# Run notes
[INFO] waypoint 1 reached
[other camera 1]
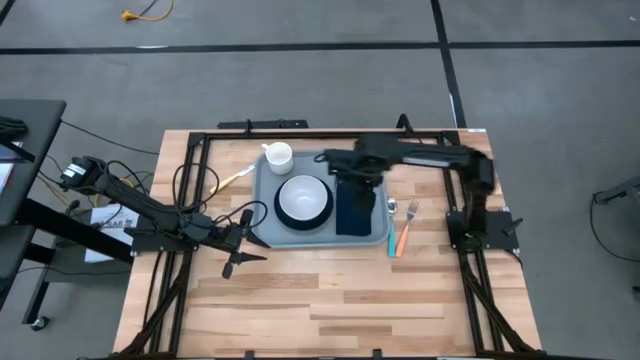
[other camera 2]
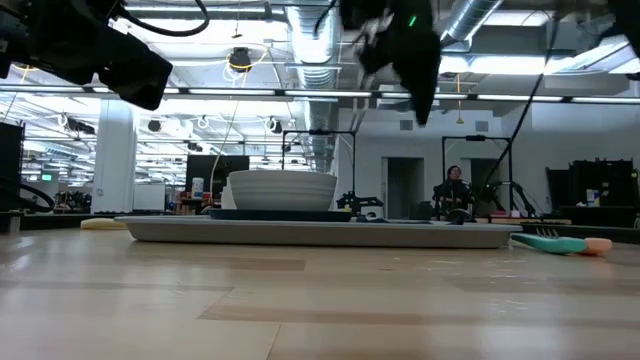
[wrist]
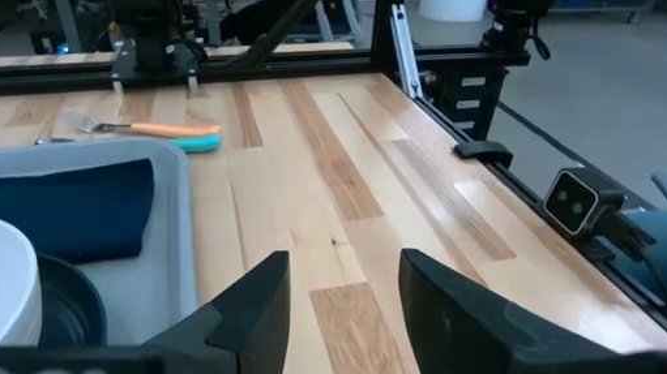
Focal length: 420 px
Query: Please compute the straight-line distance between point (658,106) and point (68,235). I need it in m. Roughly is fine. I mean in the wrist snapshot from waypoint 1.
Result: 3.6 meters
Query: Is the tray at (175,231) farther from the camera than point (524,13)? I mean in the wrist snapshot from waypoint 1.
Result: No
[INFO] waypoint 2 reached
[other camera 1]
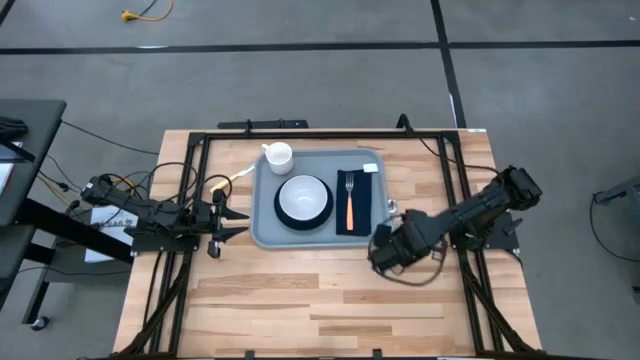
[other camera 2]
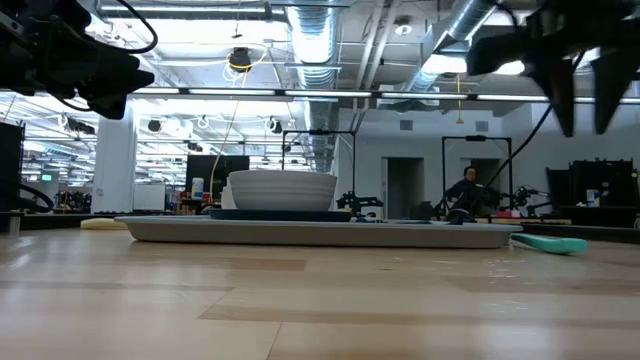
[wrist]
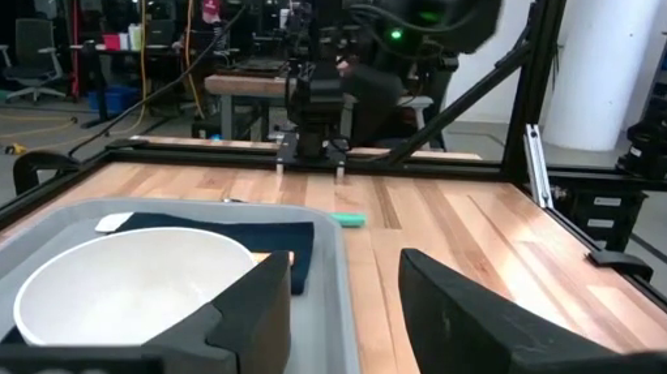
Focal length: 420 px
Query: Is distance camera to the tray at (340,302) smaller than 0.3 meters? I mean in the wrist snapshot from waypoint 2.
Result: No
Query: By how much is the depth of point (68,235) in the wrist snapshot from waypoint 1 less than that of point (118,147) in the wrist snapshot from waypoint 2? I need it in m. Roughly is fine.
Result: 0.4 meters
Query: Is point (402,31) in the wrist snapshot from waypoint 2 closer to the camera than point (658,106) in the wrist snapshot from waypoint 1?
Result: Yes
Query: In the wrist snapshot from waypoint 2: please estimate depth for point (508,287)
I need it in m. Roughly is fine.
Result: 0.5 meters
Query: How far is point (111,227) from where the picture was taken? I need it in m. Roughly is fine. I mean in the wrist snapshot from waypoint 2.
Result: 0.5 meters
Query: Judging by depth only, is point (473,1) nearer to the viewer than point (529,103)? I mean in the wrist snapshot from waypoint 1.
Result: No
